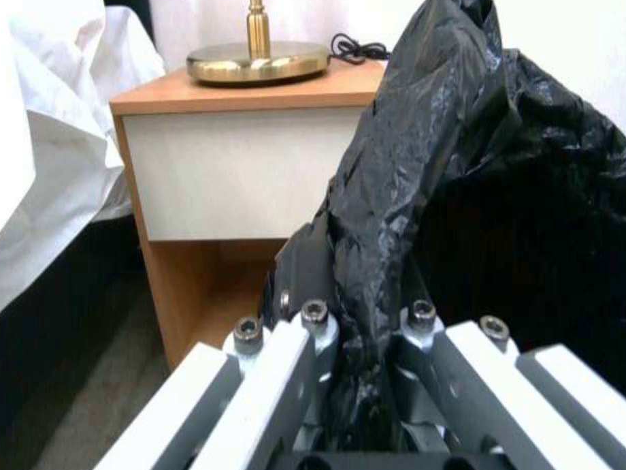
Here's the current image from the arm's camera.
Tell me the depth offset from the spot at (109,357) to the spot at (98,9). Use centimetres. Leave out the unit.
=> -22
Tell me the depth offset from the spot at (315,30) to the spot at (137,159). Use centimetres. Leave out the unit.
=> -29
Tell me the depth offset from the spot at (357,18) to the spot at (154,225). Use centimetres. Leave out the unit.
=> -25
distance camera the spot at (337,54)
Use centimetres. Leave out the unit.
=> 70
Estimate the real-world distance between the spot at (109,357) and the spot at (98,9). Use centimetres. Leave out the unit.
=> 53
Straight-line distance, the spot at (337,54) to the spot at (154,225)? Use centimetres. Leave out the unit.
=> 45
